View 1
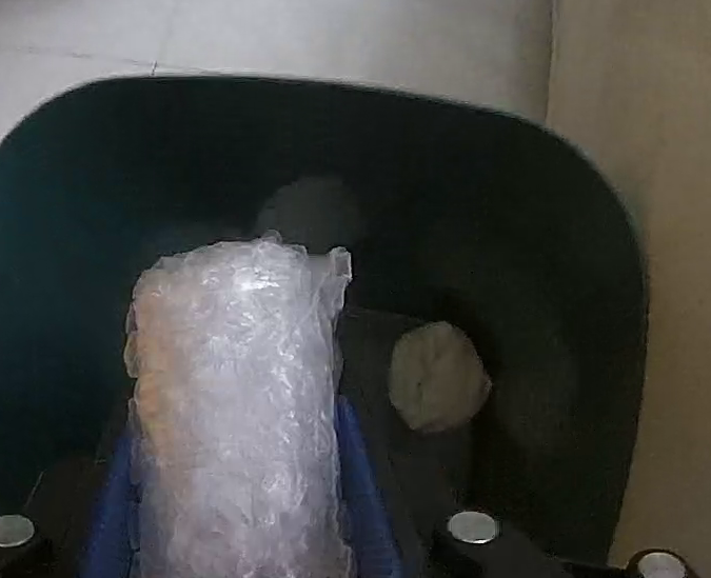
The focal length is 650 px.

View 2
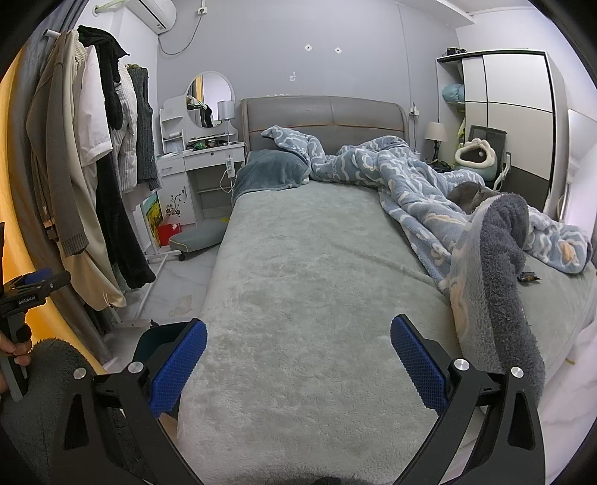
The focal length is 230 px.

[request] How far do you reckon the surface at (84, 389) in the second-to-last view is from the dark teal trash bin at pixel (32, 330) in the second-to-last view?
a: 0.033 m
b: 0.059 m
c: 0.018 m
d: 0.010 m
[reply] b: 0.059 m
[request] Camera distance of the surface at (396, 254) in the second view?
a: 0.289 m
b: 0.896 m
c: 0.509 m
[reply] c: 0.509 m
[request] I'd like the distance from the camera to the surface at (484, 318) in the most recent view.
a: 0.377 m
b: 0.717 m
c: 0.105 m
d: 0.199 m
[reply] d: 0.199 m
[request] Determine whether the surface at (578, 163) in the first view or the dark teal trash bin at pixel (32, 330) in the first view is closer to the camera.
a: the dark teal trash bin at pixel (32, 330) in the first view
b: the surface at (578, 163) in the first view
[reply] b: the surface at (578, 163) in the first view
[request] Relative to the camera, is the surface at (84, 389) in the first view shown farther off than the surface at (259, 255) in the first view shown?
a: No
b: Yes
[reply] b: Yes
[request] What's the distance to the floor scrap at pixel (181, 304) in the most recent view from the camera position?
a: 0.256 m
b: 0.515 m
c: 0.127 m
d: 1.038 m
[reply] d: 1.038 m
